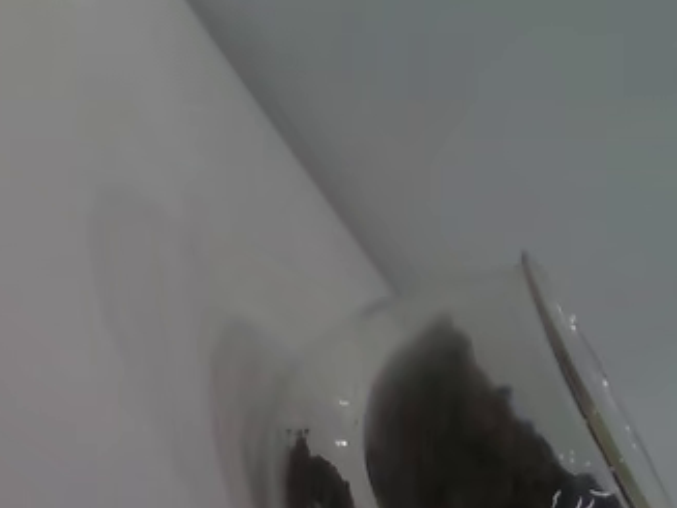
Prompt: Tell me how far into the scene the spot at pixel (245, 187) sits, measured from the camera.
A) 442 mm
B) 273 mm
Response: A

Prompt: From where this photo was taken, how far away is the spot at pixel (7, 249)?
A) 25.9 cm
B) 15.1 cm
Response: A

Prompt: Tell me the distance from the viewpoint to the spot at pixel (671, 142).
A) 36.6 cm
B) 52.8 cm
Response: B

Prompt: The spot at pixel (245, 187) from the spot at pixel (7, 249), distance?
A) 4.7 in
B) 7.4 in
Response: B

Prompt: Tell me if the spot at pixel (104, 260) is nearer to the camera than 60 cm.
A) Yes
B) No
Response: A

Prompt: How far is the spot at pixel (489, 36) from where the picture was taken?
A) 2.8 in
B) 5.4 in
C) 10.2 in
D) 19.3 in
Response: D

